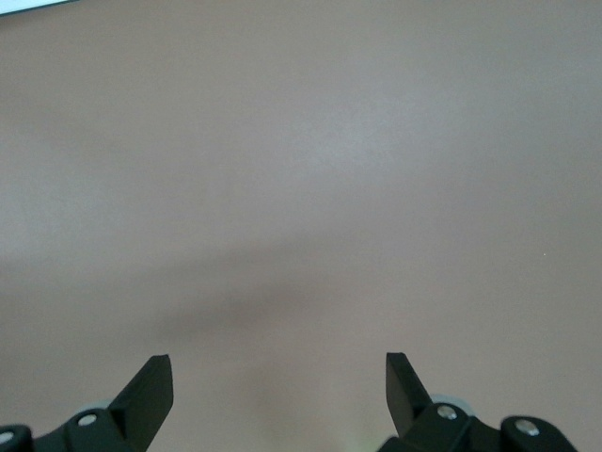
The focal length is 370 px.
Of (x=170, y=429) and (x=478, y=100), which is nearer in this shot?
(x=478, y=100)

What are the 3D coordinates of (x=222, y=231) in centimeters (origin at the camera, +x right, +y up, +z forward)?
(-14.6, -0.7, 65.6)

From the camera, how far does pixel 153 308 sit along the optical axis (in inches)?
26.62

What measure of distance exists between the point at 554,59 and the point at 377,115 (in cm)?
30.7

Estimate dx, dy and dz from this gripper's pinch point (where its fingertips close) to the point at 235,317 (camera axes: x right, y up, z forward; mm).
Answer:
(-115, -108, 511)

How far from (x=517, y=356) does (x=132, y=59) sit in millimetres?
872

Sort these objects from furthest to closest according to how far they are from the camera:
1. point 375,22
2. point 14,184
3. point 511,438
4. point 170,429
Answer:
1. point 170,429
2. point 14,184
3. point 375,22
4. point 511,438

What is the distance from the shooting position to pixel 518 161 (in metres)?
0.62

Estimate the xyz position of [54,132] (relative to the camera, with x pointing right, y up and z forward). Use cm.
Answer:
(-44.4, 16.9, 64.2)

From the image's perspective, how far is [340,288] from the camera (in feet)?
2.17

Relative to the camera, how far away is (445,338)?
0.67 m

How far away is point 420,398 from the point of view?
0.12 m

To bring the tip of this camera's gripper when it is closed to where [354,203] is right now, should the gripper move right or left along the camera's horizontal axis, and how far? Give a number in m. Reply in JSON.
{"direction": "right", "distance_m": 0.100}

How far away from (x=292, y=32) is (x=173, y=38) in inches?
7.97

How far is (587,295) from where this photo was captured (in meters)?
0.65

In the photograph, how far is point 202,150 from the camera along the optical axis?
0.64 metres

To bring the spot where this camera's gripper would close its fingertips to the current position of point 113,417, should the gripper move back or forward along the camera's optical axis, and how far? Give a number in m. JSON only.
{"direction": "back", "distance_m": 0.051}

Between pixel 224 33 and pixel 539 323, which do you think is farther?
pixel 539 323

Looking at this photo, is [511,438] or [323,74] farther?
[323,74]

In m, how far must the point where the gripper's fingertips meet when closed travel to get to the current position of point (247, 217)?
0.50

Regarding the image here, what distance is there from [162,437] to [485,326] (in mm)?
657

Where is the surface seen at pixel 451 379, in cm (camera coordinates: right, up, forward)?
(27.6, -28.4, 67.7)

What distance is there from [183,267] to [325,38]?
1.548 feet

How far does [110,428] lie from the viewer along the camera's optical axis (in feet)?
0.34

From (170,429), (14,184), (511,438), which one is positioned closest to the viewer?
(511,438)

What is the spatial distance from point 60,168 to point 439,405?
0.74m

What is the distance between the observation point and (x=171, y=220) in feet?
2.15
